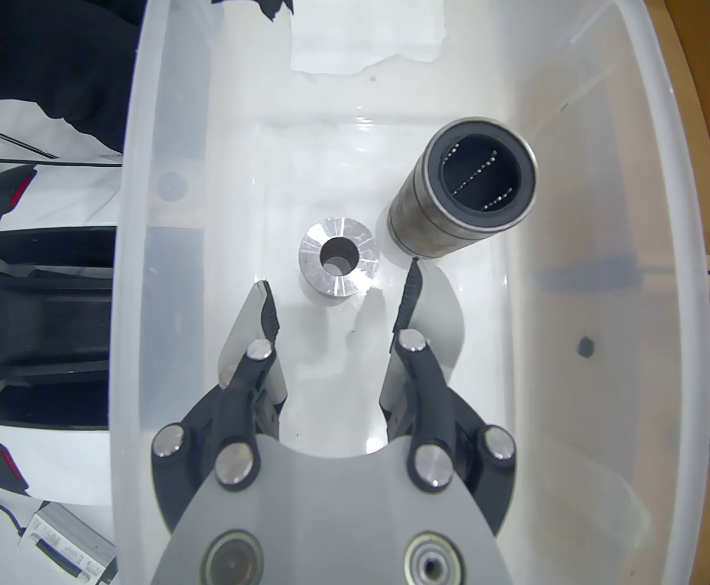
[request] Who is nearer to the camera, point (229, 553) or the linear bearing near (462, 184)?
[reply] point (229, 553)
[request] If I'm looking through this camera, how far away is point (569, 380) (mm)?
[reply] 128
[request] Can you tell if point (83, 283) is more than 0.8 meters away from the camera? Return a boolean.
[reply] false
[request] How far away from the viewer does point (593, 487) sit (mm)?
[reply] 109
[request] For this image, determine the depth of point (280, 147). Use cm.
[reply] 17.9
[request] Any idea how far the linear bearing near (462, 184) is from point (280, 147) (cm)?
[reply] 12.1
